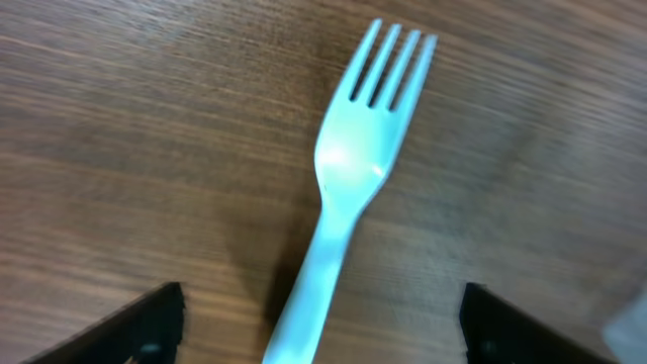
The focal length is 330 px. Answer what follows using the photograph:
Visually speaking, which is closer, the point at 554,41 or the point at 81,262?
the point at 554,41

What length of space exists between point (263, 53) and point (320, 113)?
0.97 inches

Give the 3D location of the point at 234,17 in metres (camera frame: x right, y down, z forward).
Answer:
(-0.025, -0.045, 0.090)

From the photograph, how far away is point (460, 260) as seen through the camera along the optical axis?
0.443 ft

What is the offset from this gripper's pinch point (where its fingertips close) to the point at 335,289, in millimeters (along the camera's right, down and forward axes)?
(5, 11, 42)

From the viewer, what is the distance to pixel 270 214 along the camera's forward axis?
11.9 centimetres

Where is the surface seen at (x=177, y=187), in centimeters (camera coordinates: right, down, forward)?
(-5.0, 0.2, 11.1)

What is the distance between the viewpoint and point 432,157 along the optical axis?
11.3cm

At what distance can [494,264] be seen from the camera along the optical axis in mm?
138

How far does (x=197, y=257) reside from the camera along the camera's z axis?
0.125 m

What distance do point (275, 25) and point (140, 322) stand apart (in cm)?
8.2

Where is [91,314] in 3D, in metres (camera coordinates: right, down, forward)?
(-0.097, 0.055, 0.135)

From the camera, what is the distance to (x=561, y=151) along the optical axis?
116mm

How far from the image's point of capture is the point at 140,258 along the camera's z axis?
124 millimetres

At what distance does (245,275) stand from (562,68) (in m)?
0.133

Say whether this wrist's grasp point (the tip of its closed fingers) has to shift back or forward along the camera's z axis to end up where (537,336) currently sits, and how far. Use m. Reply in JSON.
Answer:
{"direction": "back", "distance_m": 0.032}

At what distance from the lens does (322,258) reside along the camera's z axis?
4.66 inches

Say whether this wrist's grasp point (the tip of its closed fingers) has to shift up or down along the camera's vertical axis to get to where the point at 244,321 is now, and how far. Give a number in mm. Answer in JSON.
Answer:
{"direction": "down", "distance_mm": 26}

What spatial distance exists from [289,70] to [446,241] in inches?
3.46

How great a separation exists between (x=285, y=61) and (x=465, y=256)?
0.103 metres

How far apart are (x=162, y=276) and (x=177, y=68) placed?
80 millimetres

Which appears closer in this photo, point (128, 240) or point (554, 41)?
point (554, 41)

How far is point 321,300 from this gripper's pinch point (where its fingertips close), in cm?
3.1

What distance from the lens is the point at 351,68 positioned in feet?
0.318
